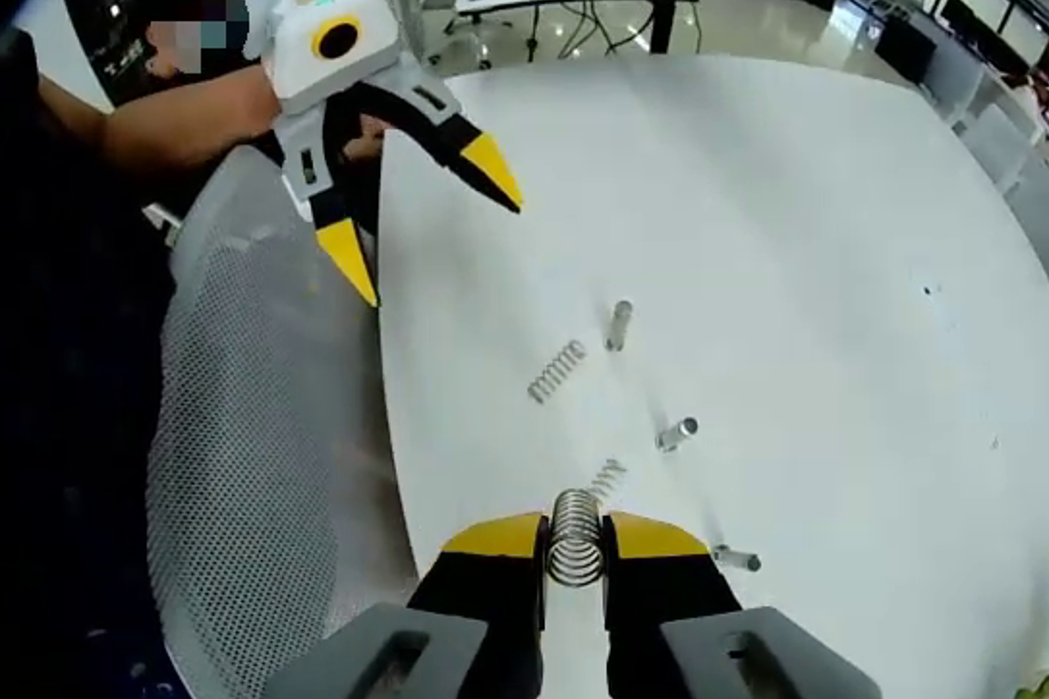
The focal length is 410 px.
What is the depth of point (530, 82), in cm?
47.9
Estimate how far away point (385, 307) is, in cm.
33.3
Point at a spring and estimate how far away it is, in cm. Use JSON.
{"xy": [565, 363], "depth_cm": 31.1}
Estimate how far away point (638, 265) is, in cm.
34.9
